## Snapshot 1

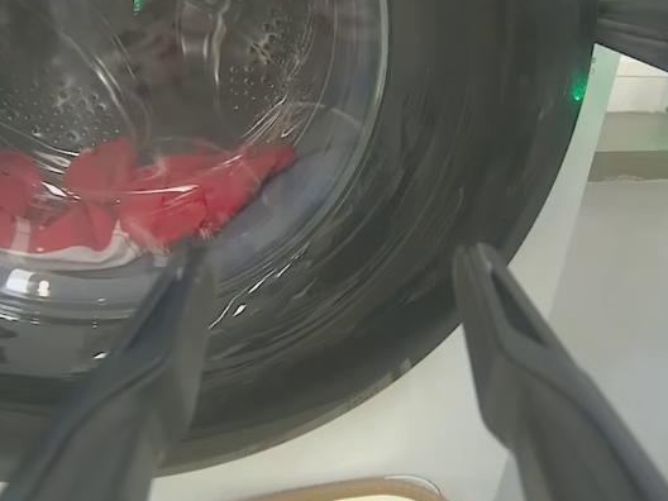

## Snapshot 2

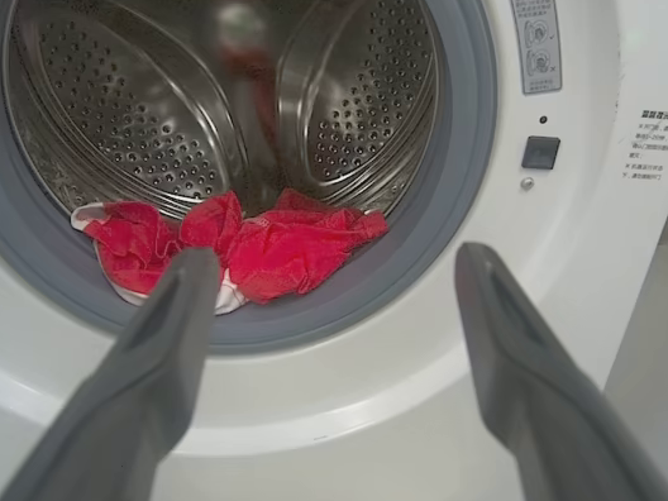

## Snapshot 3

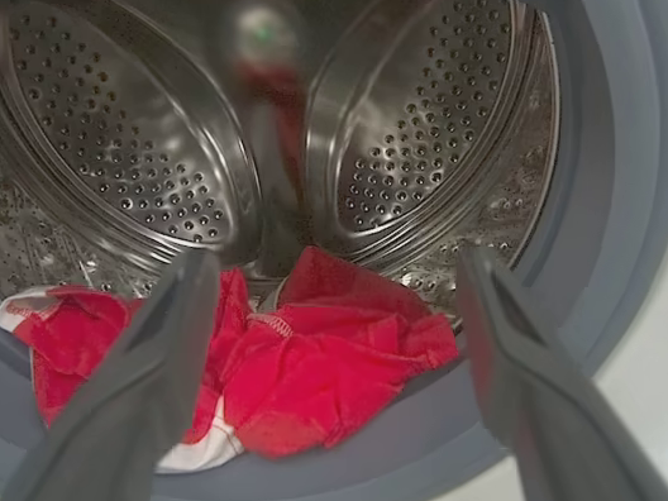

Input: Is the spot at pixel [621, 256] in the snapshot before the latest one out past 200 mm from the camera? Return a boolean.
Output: true
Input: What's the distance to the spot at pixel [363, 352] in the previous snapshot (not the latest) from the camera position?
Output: around 452 mm
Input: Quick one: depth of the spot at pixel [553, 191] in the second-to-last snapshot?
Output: around 401 mm
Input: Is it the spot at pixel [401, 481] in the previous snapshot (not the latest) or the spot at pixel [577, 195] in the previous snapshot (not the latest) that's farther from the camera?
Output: the spot at pixel [401, 481] in the previous snapshot (not the latest)
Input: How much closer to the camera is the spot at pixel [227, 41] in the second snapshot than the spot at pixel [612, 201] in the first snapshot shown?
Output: 508 mm
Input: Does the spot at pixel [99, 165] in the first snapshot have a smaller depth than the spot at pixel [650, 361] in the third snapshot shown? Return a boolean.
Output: false
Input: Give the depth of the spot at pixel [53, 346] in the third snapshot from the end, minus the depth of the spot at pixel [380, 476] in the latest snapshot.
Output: 62 mm
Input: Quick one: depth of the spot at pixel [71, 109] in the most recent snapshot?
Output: around 523 mm
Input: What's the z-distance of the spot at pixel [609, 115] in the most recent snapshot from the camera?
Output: around 203 mm
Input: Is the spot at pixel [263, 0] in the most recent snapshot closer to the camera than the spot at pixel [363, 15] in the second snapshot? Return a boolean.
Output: true
